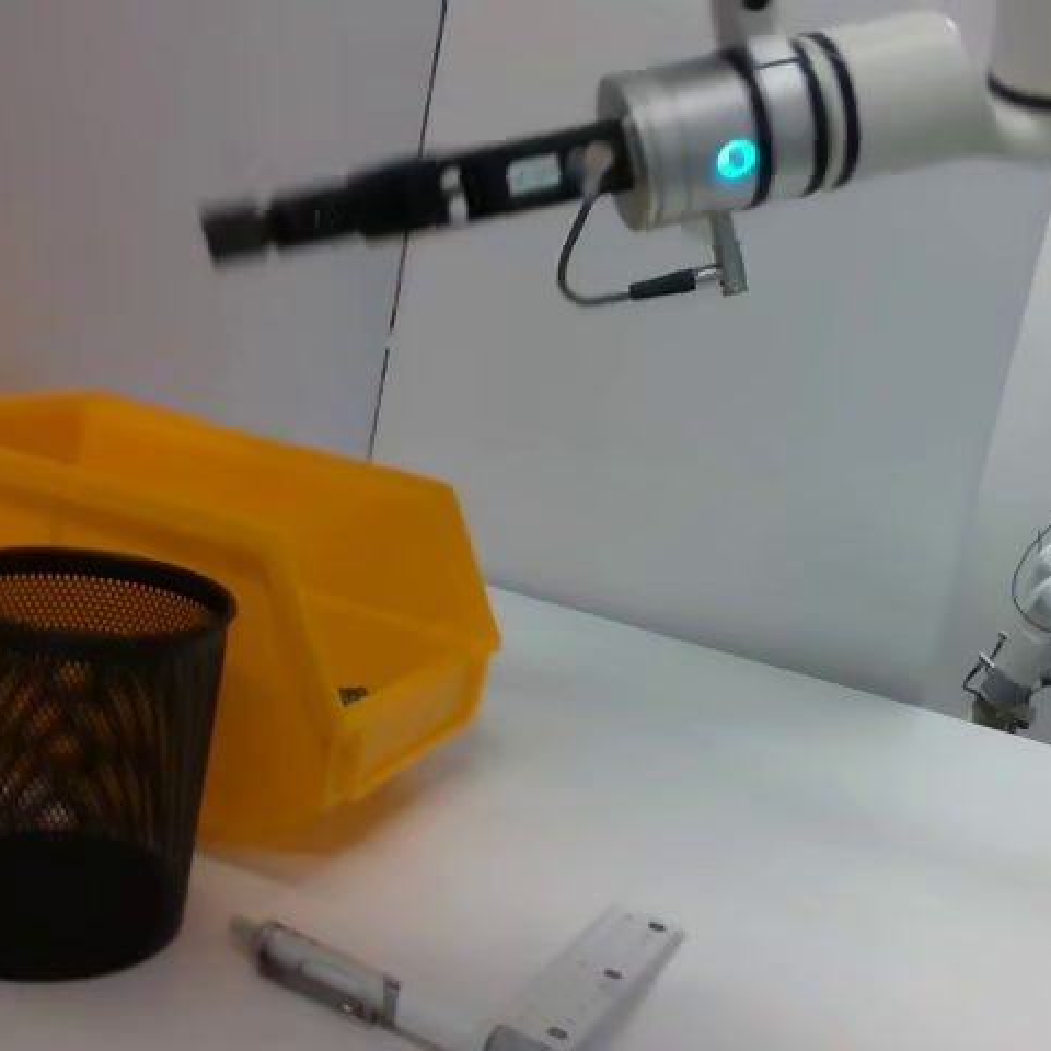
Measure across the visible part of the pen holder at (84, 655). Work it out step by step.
Actual size ≈ 12.9 cm
Edge pixels: (89, 552), (89, 975)
Size in the image = 975 - 552 = 423 px
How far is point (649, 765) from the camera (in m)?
0.630
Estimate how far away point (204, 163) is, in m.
0.684
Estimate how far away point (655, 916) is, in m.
0.484
